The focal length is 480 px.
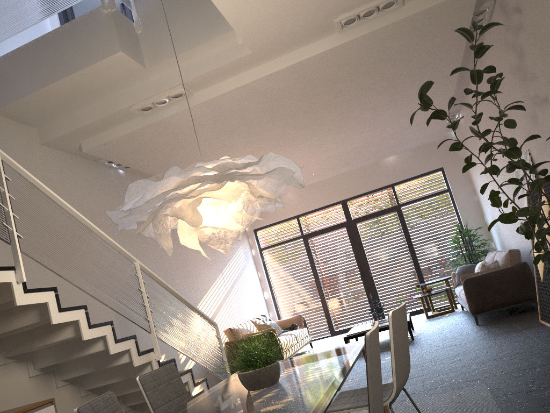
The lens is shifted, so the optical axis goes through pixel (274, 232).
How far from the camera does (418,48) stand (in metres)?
5.40

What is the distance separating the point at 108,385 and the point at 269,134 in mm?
3880

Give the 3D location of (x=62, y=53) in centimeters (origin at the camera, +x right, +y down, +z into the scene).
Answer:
(-207, -174, 462)

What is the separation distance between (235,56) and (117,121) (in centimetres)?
159

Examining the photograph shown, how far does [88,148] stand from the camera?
5587 millimetres

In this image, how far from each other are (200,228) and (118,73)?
9.80ft

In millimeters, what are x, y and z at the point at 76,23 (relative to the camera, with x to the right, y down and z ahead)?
(-1918, -2021, 4597)

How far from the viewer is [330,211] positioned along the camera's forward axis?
36.4 ft

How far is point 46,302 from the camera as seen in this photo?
3567mm

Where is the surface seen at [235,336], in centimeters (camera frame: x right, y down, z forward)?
(-66, 174, 797)

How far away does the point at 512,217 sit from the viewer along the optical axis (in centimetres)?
496

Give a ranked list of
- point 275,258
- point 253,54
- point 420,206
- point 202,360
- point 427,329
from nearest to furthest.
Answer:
point 253,54 → point 202,360 → point 427,329 → point 420,206 → point 275,258

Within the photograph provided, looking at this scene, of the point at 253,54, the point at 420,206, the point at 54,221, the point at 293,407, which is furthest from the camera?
the point at 420,206

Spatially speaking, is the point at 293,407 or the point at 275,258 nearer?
the point at 293,407

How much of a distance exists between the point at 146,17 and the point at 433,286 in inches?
316

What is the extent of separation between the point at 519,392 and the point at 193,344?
327cm

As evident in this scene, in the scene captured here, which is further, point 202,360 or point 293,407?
point 202,360

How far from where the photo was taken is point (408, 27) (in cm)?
486

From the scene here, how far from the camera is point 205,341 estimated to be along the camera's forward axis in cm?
565

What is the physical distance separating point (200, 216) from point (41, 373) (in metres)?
3.03

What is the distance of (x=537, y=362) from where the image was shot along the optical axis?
13.6ft

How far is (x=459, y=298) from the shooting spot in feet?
28.2
